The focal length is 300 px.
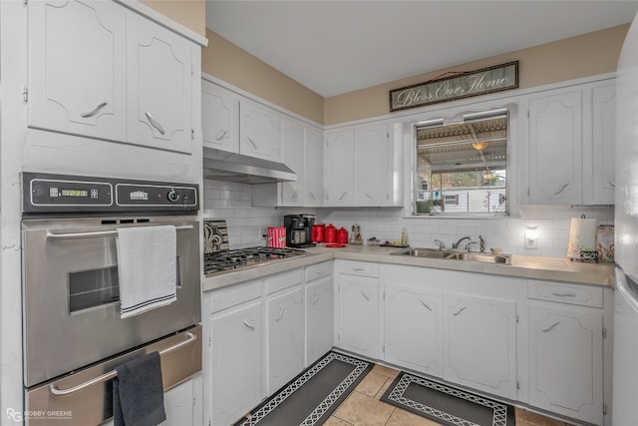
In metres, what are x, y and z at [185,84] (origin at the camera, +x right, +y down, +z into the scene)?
(-0.69, -0.66, 1.57)

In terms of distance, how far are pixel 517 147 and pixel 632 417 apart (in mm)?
2076

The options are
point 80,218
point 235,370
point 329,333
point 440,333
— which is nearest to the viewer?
point 80,218

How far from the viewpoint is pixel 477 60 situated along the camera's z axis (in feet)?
8.53

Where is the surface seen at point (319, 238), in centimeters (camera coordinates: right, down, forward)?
(1, 28, 332)

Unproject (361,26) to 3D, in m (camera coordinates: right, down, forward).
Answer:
(0.30, -1.30, 2.12)

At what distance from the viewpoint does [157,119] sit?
1.44 m

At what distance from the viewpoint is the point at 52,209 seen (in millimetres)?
1077

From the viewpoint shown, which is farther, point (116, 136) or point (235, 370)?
point (235, 370)

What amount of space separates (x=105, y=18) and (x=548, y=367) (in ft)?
9.94

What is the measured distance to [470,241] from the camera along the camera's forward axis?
2.75m

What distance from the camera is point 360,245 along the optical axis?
10.5ft

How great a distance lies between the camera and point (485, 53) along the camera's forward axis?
2.49 meters

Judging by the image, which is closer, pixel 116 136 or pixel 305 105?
pixel 116 136

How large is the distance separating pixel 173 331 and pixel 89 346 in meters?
0.37

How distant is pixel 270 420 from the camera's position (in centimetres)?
193

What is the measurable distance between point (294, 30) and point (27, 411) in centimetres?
243

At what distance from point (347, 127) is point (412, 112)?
679 mm

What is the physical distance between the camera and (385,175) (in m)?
3.01

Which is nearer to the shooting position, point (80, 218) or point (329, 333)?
point (80, 218)

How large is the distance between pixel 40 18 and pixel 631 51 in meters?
1.96

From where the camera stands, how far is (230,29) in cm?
215

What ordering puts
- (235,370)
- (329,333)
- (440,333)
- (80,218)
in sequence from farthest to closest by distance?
(329,333) → (440,333) → (235,370) → (80,218)
